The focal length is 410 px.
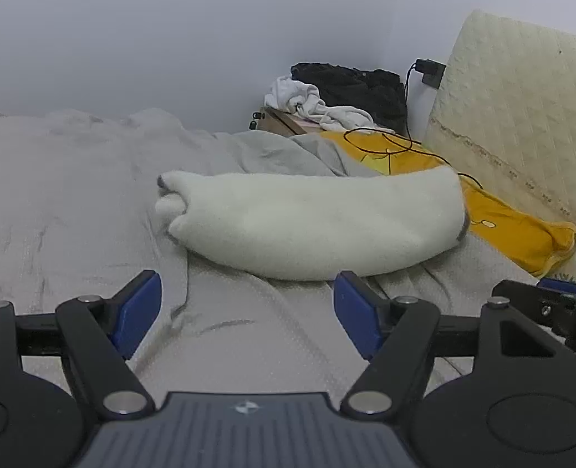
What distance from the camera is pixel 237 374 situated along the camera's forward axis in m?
0.341

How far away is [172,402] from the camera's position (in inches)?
2.46

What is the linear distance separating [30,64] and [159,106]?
446 millimetres

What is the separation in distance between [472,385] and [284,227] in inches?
15.03

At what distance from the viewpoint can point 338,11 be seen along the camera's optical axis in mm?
1293

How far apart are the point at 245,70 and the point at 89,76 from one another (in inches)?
20.15

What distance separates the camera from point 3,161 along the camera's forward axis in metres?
0.596

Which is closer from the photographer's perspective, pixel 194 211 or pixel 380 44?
pixel 194 211

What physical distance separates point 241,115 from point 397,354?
139.0 cm

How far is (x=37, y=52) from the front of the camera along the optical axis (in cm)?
99.6

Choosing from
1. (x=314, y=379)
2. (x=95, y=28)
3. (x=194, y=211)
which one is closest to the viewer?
(x=314, y=379)

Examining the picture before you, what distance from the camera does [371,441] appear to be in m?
0.056

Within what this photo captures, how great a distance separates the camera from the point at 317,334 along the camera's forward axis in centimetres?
39.9

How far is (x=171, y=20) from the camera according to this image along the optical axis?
1.111 m

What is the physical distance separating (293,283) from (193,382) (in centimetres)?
17.4

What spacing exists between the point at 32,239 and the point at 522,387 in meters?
0.524

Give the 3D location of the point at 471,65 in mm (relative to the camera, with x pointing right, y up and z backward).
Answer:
(529, 453, -1019)

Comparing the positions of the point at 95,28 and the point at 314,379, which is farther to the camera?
the point at 95,28

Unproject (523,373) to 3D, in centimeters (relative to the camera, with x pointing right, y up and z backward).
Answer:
(4.5, -2.8, -6.7)

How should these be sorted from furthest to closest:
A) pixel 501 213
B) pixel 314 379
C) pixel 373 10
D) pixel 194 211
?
pixel 373 10
pixel 501 213
pixel 194 211
pixel 314 379

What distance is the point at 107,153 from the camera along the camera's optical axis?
0.727 metres

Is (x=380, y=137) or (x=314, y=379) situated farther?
(x=380, y=137)

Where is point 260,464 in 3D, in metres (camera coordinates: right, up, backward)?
(-0.003, -0.032, -0.052)
